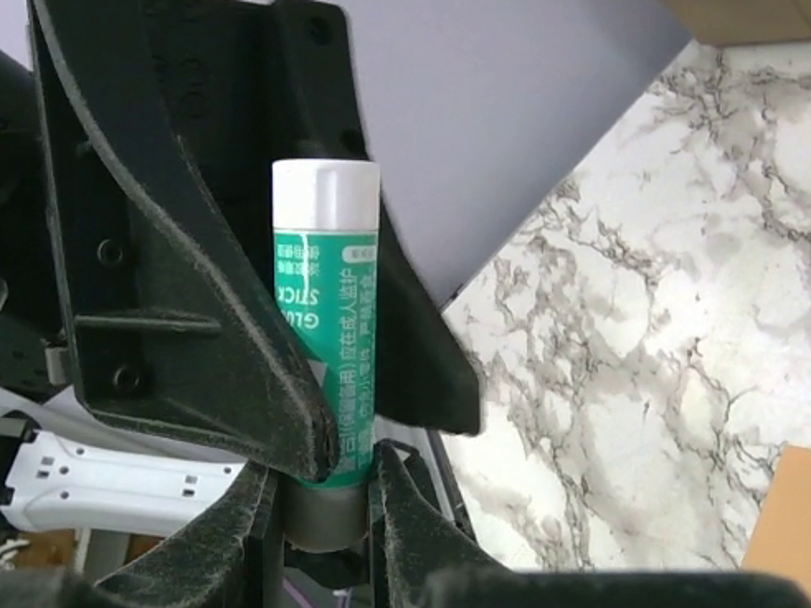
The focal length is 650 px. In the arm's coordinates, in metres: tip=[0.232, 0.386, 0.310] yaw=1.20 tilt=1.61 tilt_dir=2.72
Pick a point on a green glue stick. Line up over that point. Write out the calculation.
Green glue stick: at (326, 199)
Going straight down, the gripper lands at: (336, 458)
Error right in the picture ≈ 0.047 m
Error up in the picture ≈ 0.008 m
Picture right, in the arm's axes = (cos(yaw), sin(yaw)) = (cos(1.20), sin(1.20)) = (0.362, 0.932)
Picture up, in the arm's axes = (-sin(yaw), cos(yaw)) = (-0.932, 0.362)
Move = error right * picture right + error up * picture up = 0.047 * (0.362, 0.932) + 0.008 * (-0.932, 0.362) = (0.010, 0.047) m
New position = tip + move = (0.232, 0.386) + (0.010, 0.047) = (0.242, 0.433) m
Distance to move = sqrt(0.010^2 + 0.047^2) = 0.048 m
Lined up already (within 0.02 m)? 0.048 >= 0.02, so no
